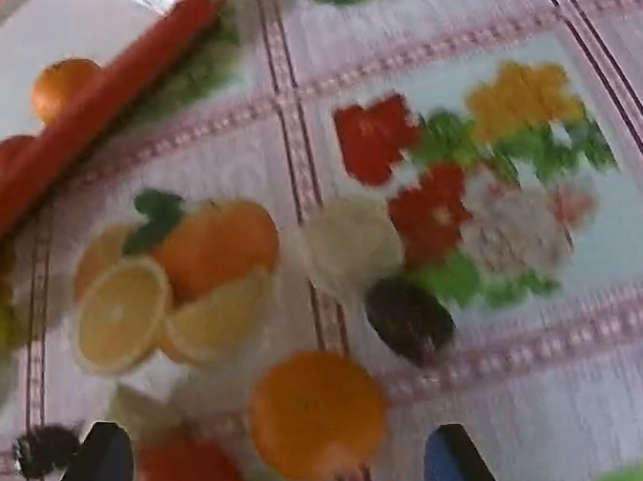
pixel of the pale chunk:
<353, 241>
